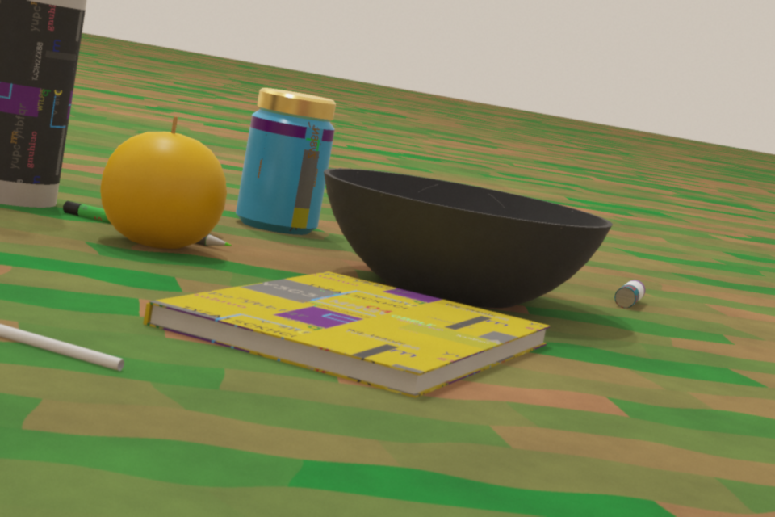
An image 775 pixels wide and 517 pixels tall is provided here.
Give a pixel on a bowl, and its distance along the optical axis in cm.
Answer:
(460,237), 85.5 cm

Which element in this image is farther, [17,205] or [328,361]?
[17,205]

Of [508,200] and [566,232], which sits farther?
[508,200]

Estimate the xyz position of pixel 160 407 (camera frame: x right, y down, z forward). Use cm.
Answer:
(-8.2, 5.4, 55.1)

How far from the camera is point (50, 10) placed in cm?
95.9

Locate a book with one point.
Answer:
[352, 329]

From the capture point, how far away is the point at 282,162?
3.477 ft

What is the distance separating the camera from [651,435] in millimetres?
649

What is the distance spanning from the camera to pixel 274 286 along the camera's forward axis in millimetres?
786

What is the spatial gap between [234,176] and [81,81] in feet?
3.653

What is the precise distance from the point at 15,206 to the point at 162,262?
159mm

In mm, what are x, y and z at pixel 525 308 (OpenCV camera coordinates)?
(85, 31, 936)

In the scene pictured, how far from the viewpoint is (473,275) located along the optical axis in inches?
34.35

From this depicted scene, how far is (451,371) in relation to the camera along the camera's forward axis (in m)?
0.682

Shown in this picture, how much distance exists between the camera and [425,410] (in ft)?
2.034

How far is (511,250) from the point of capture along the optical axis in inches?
33.89

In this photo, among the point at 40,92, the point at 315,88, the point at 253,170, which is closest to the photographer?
the point at 40,92

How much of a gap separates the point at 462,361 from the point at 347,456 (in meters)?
0.171

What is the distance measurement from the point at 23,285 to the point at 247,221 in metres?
0.361
